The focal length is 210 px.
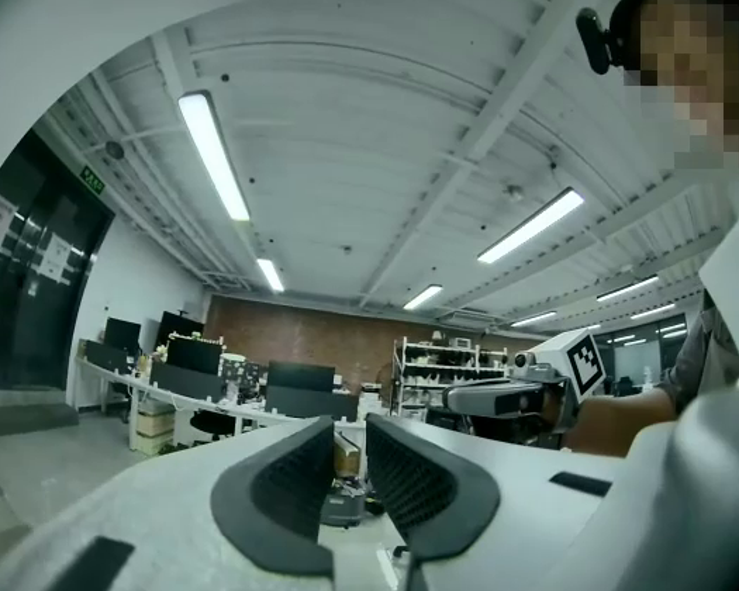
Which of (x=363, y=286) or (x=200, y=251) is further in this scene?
(x=363, y=286)

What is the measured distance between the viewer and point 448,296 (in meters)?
4.630

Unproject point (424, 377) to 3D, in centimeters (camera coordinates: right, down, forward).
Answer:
(129.6, 188.3, 468.7)

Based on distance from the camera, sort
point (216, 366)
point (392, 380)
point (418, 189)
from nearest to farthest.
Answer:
point (216, 366) → point (418, 189) → point (392, 380)

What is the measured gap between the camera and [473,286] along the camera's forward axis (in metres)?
4.044

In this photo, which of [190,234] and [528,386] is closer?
[528,386]

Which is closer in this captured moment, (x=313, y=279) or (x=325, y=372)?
(x=325, y=372)

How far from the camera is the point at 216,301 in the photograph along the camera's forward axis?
411.4cm

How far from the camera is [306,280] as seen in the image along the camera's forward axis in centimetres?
433.0

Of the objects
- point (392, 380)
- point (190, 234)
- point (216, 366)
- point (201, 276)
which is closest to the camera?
point (216, 366)

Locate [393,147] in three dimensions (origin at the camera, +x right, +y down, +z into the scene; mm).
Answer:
(214, -1190, 1544)

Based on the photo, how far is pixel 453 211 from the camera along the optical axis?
2.206 meters

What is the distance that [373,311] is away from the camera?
4966 mm

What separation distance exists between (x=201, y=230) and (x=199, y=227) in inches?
3.43

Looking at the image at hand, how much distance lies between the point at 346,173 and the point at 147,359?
2.780 metres

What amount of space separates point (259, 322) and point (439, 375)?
4.314m

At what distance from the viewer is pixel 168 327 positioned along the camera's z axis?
263.6 cm

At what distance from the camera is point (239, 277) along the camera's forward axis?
381.4 cm

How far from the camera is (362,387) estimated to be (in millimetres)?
4491

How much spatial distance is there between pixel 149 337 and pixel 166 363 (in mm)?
2074

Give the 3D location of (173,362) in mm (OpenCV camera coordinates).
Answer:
(-1907, 639, 1520)

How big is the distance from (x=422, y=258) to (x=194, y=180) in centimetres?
311.2

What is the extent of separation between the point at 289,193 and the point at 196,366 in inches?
78.64
